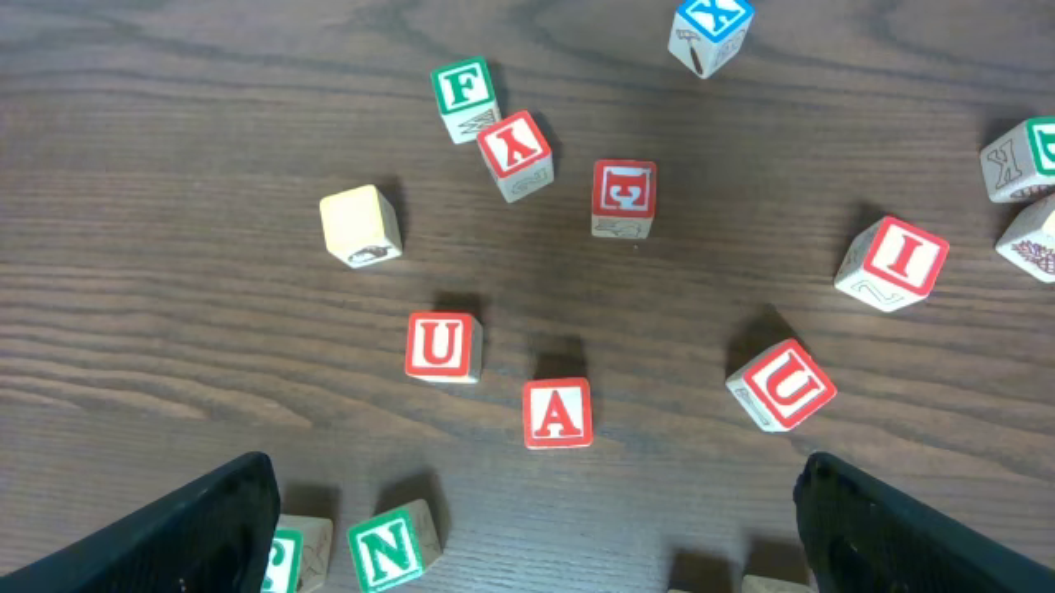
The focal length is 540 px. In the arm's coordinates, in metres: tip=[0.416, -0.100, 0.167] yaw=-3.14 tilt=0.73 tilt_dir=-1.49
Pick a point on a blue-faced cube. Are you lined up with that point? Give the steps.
Blue-faced cube: pixel (709, 30)
Spot straight below the gripper: (553, 461)
Gap right in the image ≈ 0.083 m
Gap up in the image ≈ 0.217 m
Image right, in the arm's axes = (cos(yaw), sin(yaw)) = (cos(-3.14), sin(-3.14)) = (-1.000, -0.002)
Image up, in the arm's axes = (-sin(yaw), cos(yaw)) = (0.002, -1.000)
Move = gap right × image right + gap up × image up = 0.083 × (-1.000, -0.002) + 0.217 × (0.002, -1.000) = (-0.083, -0.217) m
Goal = tip + move = (0.416, -0.100) + (-0.083, -0.217) = (0.333, -0.317) m
Length of the move = √((-0.083)² + (-0.217)²) = 0.232 m
Lined up (within 0.02 m)? 0.232 ≥ 0.02, so no
